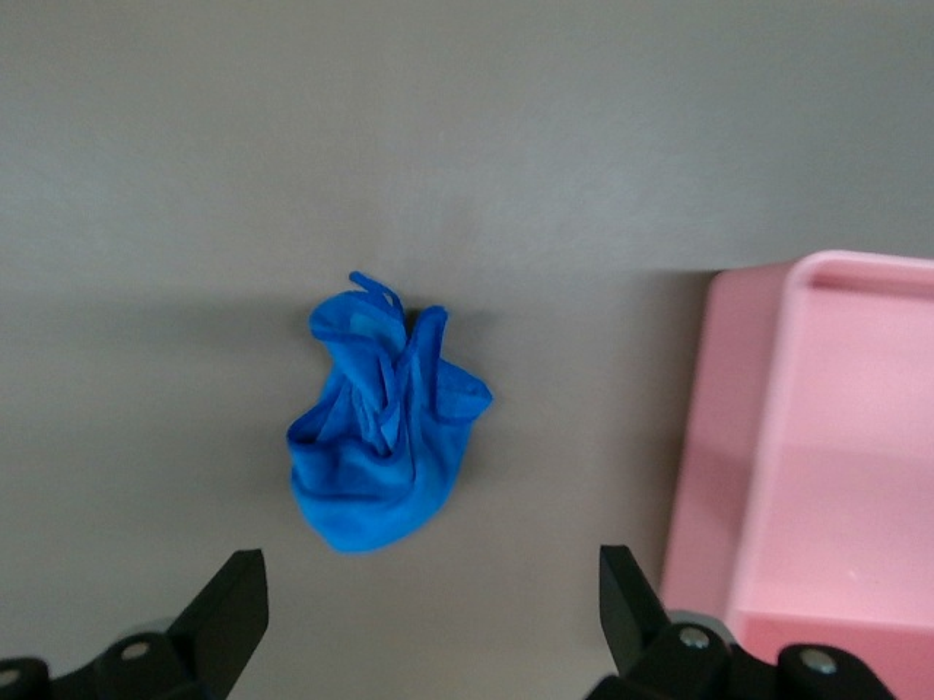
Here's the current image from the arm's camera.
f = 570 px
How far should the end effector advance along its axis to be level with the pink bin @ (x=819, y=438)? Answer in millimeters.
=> About 180 mm
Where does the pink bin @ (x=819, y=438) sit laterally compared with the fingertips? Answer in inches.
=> 9.0 in right
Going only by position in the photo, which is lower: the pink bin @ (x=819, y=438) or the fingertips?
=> The fingertips
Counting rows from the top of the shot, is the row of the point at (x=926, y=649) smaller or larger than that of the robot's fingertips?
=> Larger
